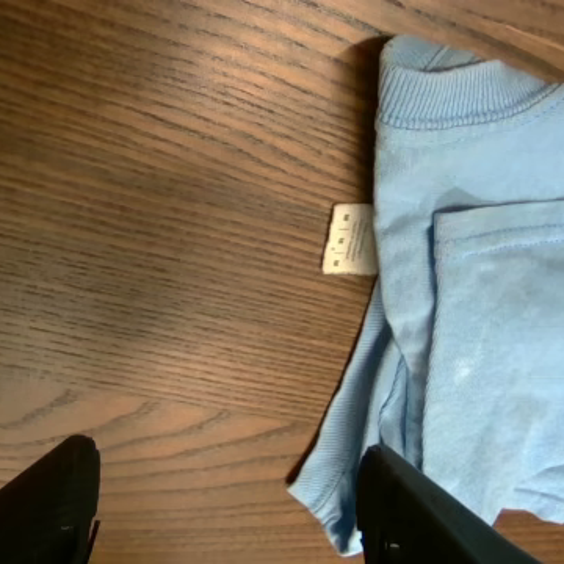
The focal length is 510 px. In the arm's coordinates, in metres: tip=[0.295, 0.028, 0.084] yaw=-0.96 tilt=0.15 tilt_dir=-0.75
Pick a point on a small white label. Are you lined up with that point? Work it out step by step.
Small white label: pixel (350, 243)
Spot straight below the gripper: (191, 269)
Error right in the picture ~ 0.058 m
Error up in the picture ~ 0.008 m
Picture right, in the arm's axes = (cos(yaw), sin(yaw)) = (cos(-0.96), sin(-0.96)) = (0.574, -0.819)
Picture up, in the arm's axes = (-sin(yaw), cos(yaw)) = (0.819, 0.574)
Move = error right * picture right + error up * picture up = 0.058 * (0.574, -0.819) + 0.008 * (0.819, 0.574) = (0.040, -0.043) m
New position = tip + move = (0.295, 0.028) + (0.040, -0.043) = (0.335, -0.015) m
Length of the move = sqrt(0.040**2 + (-0.043)**2) = 0.059 m
Lined up (within 0.02 m)? 0.059 >= 0.02, so no
